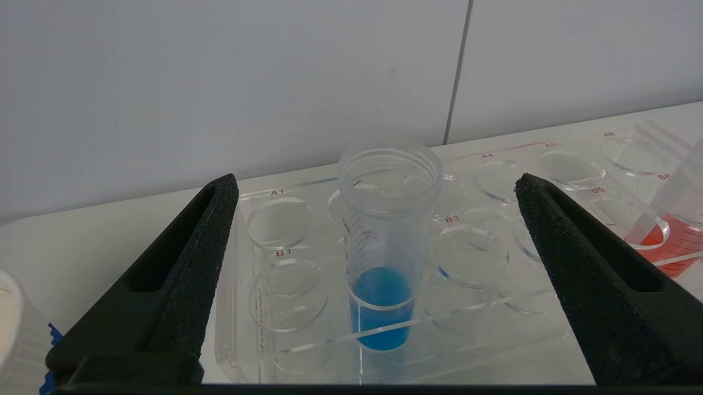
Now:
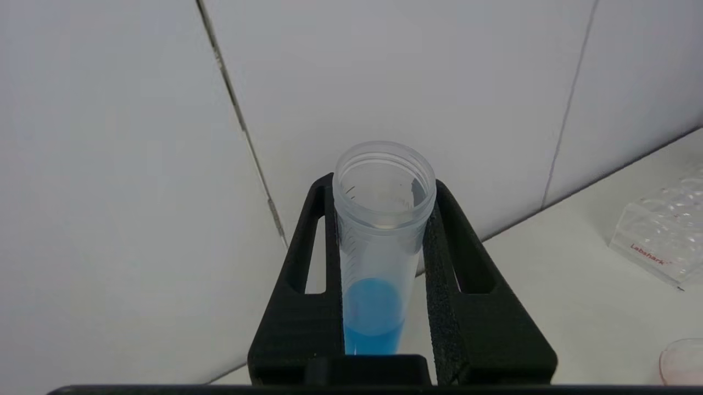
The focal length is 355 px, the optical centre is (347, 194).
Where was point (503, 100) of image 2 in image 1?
out of view
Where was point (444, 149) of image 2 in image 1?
out of view
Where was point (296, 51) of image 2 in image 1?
out of view
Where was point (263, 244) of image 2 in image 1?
out of view
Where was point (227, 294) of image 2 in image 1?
[361, 14]
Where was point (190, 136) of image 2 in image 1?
out of view
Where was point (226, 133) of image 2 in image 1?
out of view
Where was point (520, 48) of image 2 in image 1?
out of view
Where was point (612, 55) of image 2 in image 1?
out of view
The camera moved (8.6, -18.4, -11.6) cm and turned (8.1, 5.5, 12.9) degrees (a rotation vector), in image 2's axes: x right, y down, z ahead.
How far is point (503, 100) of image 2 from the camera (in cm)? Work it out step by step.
In image 1: out of view, so can't triangulate
Depth by eye ≈ 40.3 cm
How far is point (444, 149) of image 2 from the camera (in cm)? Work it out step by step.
In image 1: out of view, so can't triangulate
Depth by eye ≈ 40.0 cm
